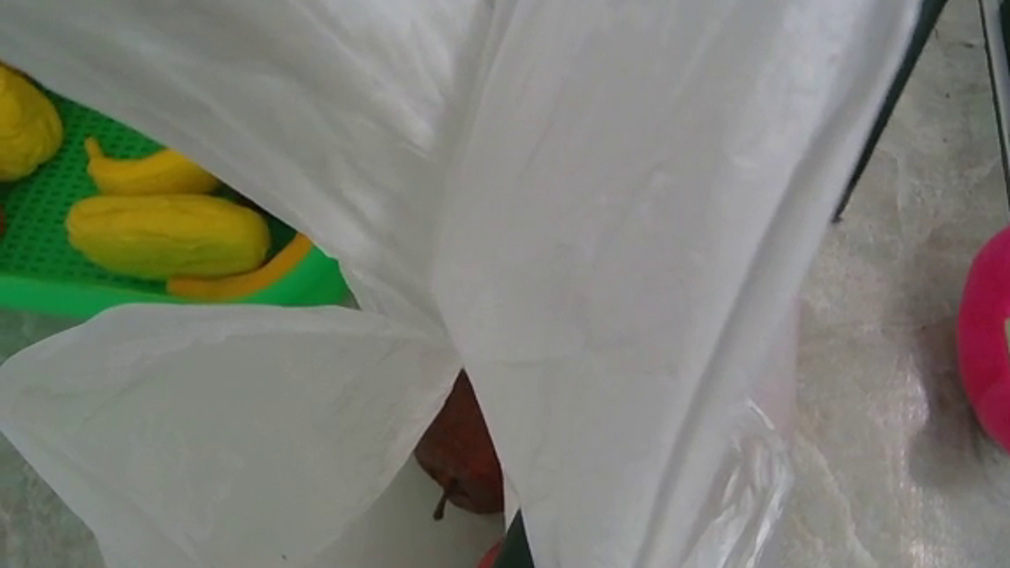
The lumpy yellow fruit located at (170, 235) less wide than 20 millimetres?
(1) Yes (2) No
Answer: (2) No
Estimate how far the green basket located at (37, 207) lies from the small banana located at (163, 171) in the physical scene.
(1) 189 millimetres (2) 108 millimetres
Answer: (2) 108 millimetres
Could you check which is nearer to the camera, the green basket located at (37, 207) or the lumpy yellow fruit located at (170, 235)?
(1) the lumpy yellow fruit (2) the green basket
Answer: (1) the lumpy yellow fruit
